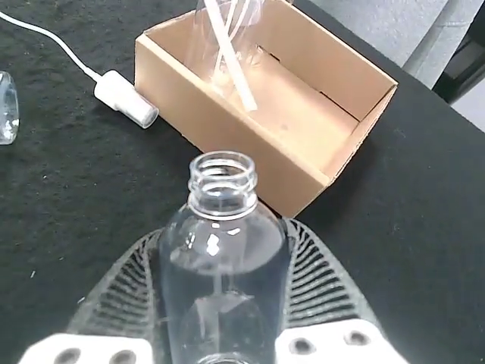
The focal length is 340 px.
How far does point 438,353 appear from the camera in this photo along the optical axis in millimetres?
221

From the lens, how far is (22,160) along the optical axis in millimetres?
206

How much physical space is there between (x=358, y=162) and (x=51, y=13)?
0.274 meters

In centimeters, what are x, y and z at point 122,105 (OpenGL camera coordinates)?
(-7.9, 5.0, -23.7)

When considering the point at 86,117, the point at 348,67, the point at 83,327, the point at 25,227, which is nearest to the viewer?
the point at 83,327

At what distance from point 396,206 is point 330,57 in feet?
0.451

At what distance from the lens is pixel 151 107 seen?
241mm

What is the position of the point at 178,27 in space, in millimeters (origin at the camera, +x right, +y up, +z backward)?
(-43, 107, -246)

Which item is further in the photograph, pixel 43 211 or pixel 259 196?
pixel 259 196

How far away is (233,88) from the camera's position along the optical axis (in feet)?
0.935

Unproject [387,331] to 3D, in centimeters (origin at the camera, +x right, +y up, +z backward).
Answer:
(9.4, -9.7, -21.8)

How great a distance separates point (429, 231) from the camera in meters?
0.271

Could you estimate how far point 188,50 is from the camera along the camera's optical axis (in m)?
0.268

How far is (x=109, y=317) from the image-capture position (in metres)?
0.084

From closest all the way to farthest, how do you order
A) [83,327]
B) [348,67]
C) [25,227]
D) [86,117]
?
1. [83,327]
2. [25,227]
3. [86,117]
4. [348,67]

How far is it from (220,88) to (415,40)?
40.6 cm

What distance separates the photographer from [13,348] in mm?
160

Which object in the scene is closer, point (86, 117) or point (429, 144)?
point (86, 117)

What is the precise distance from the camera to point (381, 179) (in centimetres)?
28.4

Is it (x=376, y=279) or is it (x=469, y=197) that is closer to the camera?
(x=376, y=279)

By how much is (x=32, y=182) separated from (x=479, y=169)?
375mm

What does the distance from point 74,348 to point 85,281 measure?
11.9 centimetres

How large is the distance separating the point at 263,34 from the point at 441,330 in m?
0.276
